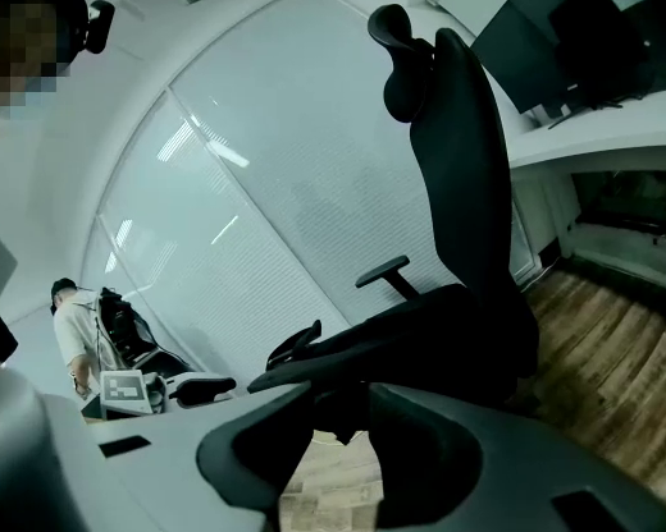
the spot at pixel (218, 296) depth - 1106mm.
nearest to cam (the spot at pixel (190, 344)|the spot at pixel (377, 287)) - The spot at pixel (377, 287).
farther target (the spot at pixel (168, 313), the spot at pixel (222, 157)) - The spot at pixel (168, 313).
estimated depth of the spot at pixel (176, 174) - 977mm.
